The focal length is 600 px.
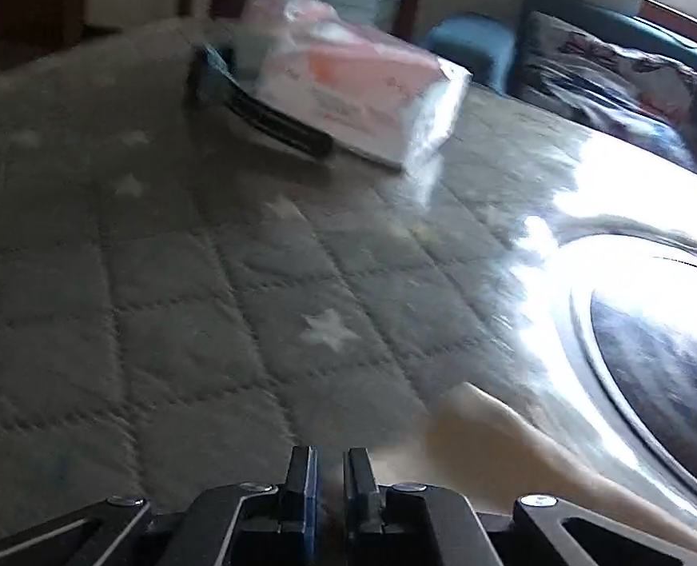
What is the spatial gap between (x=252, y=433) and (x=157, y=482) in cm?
3.8

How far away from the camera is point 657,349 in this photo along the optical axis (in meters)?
0.291

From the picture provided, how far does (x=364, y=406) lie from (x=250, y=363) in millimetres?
46

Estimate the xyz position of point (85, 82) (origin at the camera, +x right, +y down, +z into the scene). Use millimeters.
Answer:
(-214, -167, 434)

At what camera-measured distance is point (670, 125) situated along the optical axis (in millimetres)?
1687

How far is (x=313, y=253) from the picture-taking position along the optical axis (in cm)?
29.3

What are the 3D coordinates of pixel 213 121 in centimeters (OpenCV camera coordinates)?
(-9.5, -11.5, 40.2)

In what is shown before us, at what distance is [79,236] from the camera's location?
27.0 centimetres

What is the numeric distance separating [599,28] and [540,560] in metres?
2.079

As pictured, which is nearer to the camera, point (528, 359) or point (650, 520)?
point (650, 520)

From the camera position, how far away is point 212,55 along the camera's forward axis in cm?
40.4

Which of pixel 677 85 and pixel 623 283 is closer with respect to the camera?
pixel 623 283

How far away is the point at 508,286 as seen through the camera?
0.303m

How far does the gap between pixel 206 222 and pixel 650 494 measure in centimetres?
24.4

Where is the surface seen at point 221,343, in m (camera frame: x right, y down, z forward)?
(-0.050, 0.024, 0.230)

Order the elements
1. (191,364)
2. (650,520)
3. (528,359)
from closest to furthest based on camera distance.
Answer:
(650,520)
(191,364)
(528,359)

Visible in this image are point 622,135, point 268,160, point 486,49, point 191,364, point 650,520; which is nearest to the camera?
point 650,520

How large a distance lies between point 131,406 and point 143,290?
0.216 ft

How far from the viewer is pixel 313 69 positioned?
37.8cm

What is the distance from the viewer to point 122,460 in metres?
0.178

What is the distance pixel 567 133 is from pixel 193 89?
35.4 cm

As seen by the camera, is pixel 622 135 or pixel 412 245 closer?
pixel 412 245

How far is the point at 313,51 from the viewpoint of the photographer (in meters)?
0.376
